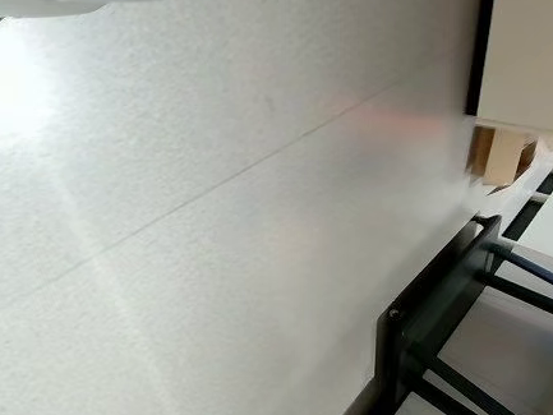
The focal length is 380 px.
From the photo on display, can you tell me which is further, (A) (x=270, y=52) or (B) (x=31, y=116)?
(A) (x=270, y=52)

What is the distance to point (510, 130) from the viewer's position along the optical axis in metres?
1.10

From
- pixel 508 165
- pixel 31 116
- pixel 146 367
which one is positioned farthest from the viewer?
pixel 508 165

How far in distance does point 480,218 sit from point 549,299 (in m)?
0.34

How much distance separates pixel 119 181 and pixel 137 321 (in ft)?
0.72

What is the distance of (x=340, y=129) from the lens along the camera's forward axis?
784 mm

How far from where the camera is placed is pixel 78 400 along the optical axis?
0.53m

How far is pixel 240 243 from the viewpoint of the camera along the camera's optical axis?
0.67 metres

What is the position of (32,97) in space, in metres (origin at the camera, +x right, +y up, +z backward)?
(-0.269, 0.121, -0.401)

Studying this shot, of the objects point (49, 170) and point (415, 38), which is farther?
point (415, 38)

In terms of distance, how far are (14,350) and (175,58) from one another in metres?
0.43

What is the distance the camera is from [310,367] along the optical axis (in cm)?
93.9

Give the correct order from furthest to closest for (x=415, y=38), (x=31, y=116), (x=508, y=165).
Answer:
(x=508, y=165)
(x=415, y=38)
(x=31, y=116)

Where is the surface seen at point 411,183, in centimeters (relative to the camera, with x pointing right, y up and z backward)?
(35.8, 6.4, -105.1)

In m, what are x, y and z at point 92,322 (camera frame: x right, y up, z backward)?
(-0.259, -0.162, -0.515)

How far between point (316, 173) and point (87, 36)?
1.542 feet

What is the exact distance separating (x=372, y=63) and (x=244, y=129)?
0.35 meters

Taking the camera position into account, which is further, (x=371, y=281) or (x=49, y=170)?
(x=371, y=281)

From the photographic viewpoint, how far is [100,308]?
51.8 centimetres

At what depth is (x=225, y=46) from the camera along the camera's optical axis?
0.55 meters

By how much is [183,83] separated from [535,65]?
931mm

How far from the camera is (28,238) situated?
433mm

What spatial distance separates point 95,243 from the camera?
0.49 m
